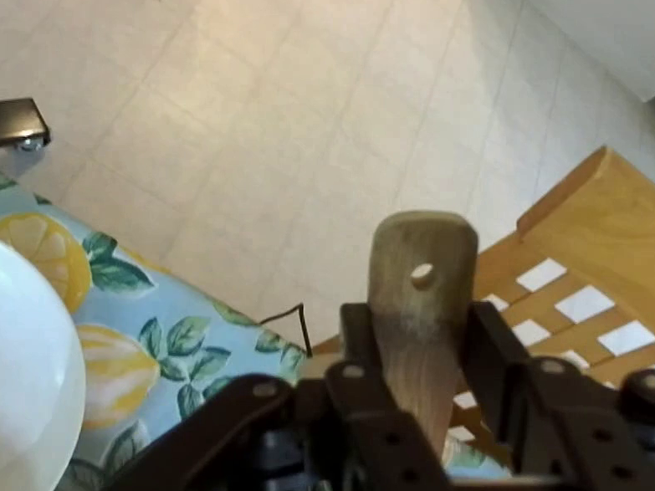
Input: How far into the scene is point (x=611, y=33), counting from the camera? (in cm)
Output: 244 cm.
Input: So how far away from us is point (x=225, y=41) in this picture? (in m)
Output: 1.54 m.
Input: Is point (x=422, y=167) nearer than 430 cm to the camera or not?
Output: Yep.
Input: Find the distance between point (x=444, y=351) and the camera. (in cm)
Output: 16 cm.
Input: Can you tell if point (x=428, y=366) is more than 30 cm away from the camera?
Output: Nope.
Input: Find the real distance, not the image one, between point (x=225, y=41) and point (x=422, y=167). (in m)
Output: 0.64 m.
